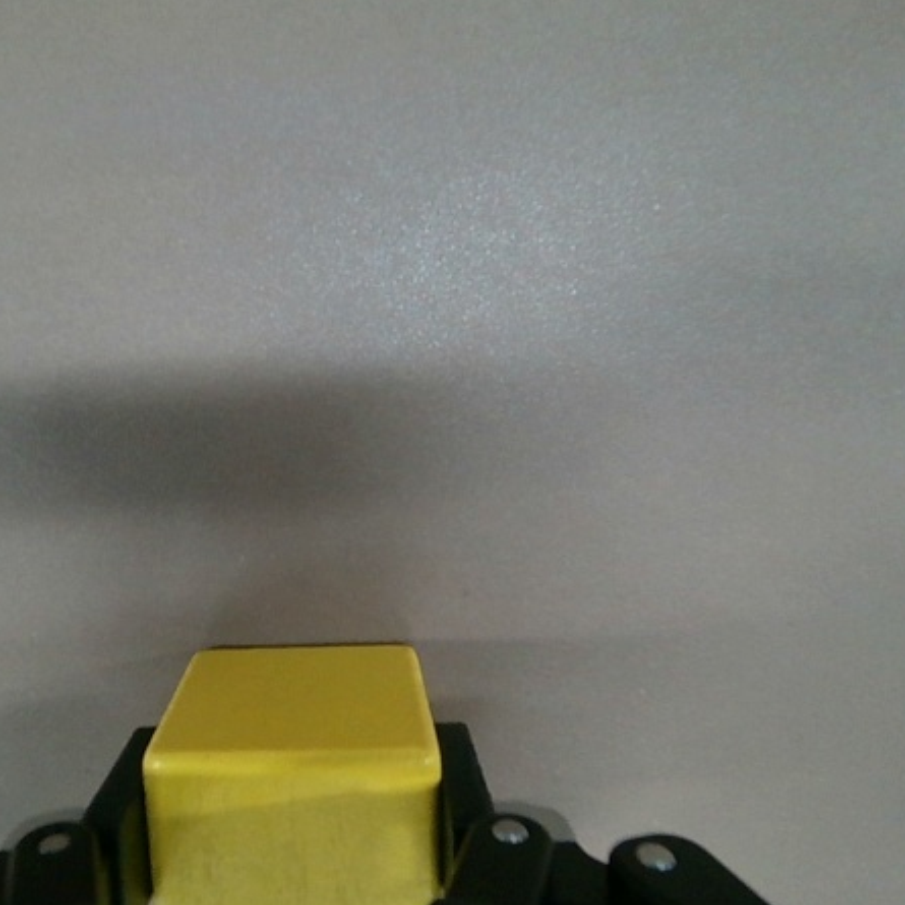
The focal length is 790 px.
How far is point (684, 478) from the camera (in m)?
0.164
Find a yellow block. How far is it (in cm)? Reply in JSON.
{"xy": [291, 759], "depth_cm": 12.7}
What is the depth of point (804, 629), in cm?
17.0
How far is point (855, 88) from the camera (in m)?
0.152
